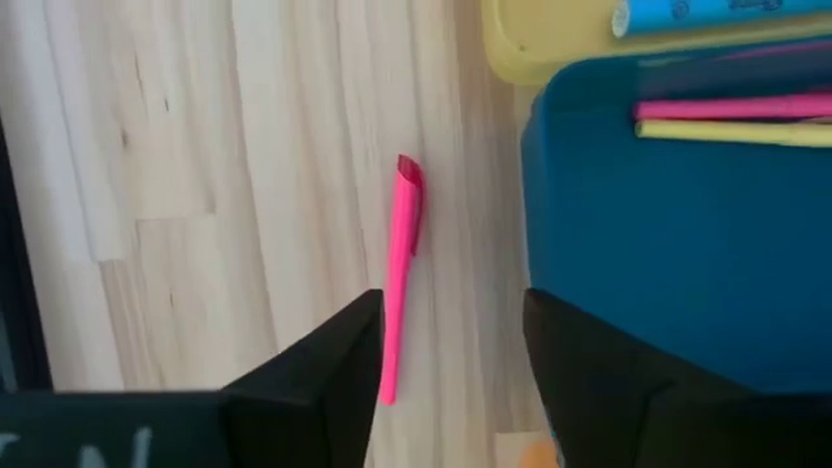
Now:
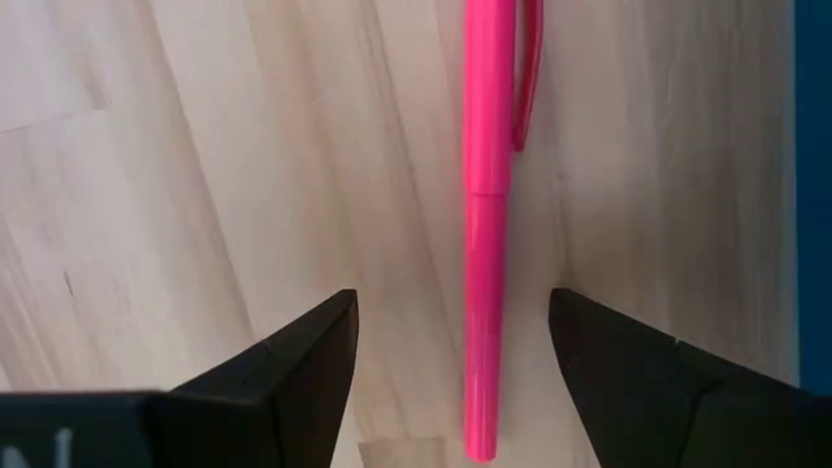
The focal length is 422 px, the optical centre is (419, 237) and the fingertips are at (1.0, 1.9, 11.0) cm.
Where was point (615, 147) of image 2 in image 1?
[456, 262]
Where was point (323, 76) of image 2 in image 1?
[328, 213]
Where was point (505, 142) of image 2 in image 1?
[408, 255]
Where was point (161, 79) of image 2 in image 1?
[248, 205]
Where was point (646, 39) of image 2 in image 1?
[468, 220]
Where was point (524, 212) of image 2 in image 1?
[416, 283]
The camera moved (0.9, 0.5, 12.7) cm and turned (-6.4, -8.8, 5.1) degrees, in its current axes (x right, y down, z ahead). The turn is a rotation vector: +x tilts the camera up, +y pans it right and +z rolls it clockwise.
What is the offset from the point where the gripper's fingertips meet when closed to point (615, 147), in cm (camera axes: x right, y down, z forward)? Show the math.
Same point in image 1: (456, 262)
Lens distortion: small
Corrected for the turn = (456, 262) rotated by (6.4, 8.8, -5.1) degrees = (523, 208)
Disparity in x = 523 - 615 = -92 px
Pixels from centre = 523 - 419 = 104 px
Depth = (focal length · move right - pixels from centre · move ahead) / disparity = (422 · 0.9 - 104 · 12.7) / (-92) = (379.8 - 1320.8) / (-92) = -941 / (-92) = 10.2 cm
Right of the camera = (x - centre x) · depth / focal length = (615 - 419) · 10.2 / 422 = 4.7 cm
Down from the camera = (y - centre y) · depth / focal length = (147 - 237) · 10.2 / 422 = -2.2 cm
Offset = (right, down, depth) - fingertips = (4.7, -2.2, 10.2) - (1.0, 1.9, 11.0) = (3.7, -4.1, -0.8) cm
Would closing now pinch that exact spot? no
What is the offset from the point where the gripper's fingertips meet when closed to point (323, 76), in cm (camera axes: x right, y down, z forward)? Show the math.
Same point in image 1: (328, 213)
Lens distortion: small
Corrected for the turn = (328, 213) rotated by (6.4, 8.8, -5.1) degrees = (390, 171)
Disparity in y = 171 - 76 = 95 px
Pixels from centre = 171 - 237 = -66 px
Depth = (focal length · move down - pixels from centre · move ahead) / disparity = (422 · 0.5 - (-66) · 12.7) / 95 = (211 - (-838.2)) / 95 = 1049.2 / 95 = 11.0 cm
Right of the camera = (x - centre x) · depth / focal length = (323 - 419) · 11.0 / 422 = -2.5 cm
Down from the camera = (y - centre y) · depth / focal length = (76 - 237) · 11.0 / 422 = -4.2 cm
Offset = (right, down, depth) - fingertips = (-2.5, -4.2, 11.0) - (1.0, 1.9, 11.0) = (-3.5, -6.1, 0.0) cm
Would closing now pinch that exact spot? no
